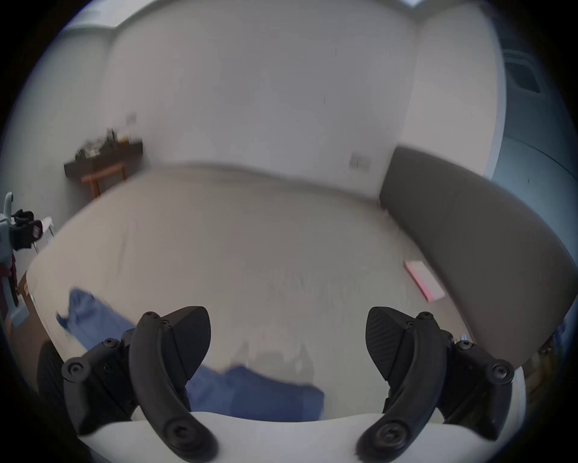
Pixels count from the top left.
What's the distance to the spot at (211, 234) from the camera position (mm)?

about 605 mm

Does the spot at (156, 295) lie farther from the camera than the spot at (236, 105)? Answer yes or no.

no

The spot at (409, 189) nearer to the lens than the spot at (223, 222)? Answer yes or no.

no

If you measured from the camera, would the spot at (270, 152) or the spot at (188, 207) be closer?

the spot at (188, 207)

